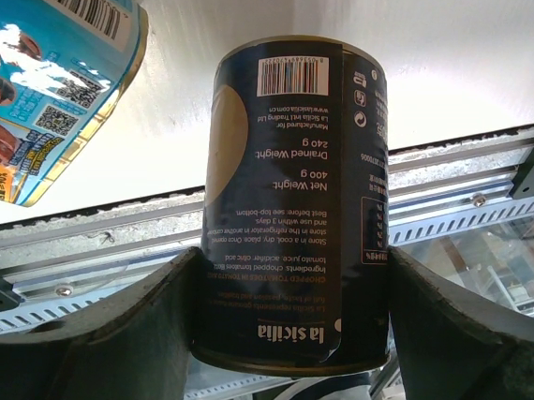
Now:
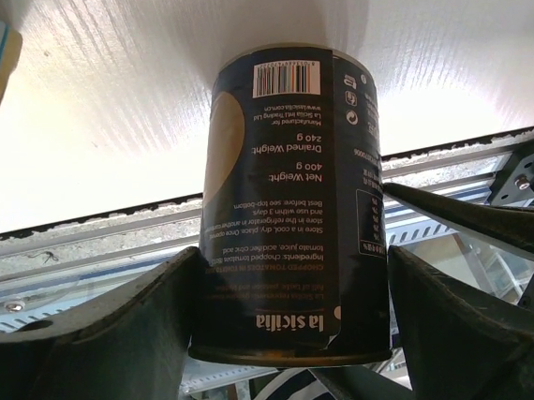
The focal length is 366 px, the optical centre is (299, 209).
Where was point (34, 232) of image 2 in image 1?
[99, 211]
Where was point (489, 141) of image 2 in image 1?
[514, 133]
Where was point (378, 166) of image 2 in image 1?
moved
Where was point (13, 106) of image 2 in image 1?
hidden
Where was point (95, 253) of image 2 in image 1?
[148, 236]
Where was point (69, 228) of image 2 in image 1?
[132, 207]
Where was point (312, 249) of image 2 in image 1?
moved
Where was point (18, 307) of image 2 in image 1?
[67, 292]
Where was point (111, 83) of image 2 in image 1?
[201, 62]
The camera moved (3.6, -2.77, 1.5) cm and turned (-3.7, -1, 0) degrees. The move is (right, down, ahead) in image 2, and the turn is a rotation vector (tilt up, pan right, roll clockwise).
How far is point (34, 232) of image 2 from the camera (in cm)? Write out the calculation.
Match in image 1: (99, 211)
Lens distortion: small
With the camera's turn undone = (99, 211) rotated by (3.7, 1, 0) degrees = (107, 187)
Shift in x = 107 - 34 = 73 px
Pixels from centre = 107 - 299 = -192 px
Depth = (focal length * move right - pixels from centre * move ahead) / shift = (366 * 3.6 - (-192) * 1.5) / 73 = (1317.6 - (-288)) / 73 = 1605.6 / 73 = 22.0 cm
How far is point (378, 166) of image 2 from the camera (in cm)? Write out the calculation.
Match in image 1: it moved, so can't triangulate
Depth by eye ≈ 13.9 cm
